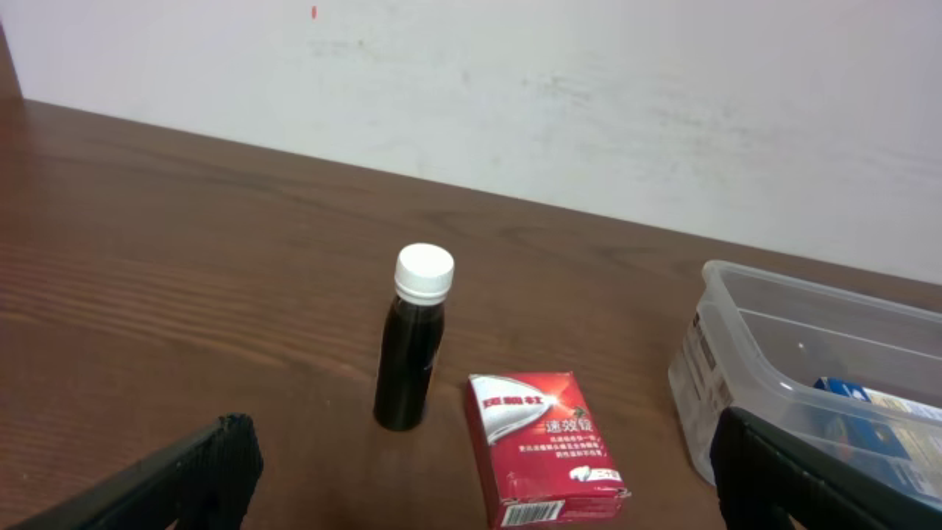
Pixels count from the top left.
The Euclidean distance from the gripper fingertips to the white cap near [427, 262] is 14.9 centimetres.
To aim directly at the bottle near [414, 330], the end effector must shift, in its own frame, down.
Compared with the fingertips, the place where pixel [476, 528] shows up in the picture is lower.
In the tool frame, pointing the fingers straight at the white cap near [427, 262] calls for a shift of 2.3 centimetres left and 3.1 centimetres down.
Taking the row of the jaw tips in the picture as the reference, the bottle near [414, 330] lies above it.
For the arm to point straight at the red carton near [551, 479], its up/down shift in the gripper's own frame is 13.3 centimetres down.
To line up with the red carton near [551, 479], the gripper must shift right.
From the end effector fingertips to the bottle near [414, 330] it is 15.8 centimetres.
